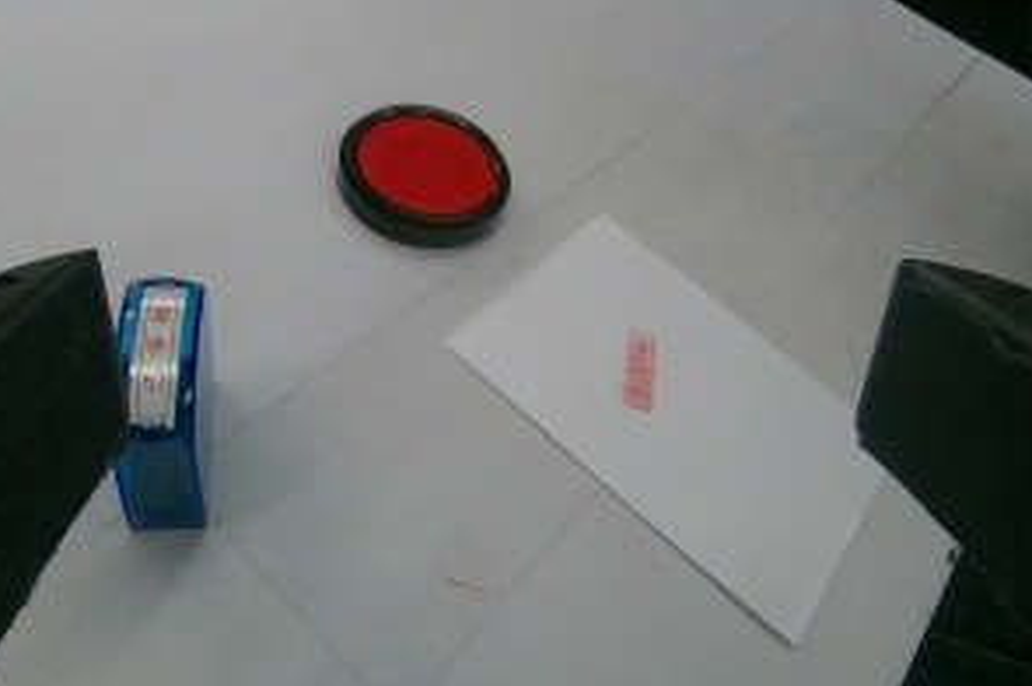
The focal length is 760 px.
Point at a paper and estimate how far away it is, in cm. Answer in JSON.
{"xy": [694, 418], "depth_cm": 27.5}
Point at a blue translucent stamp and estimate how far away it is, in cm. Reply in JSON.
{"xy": [166, 306], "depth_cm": 18.7}
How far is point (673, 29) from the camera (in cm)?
42.2
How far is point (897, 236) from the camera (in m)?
0.36
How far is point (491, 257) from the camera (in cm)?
29.6
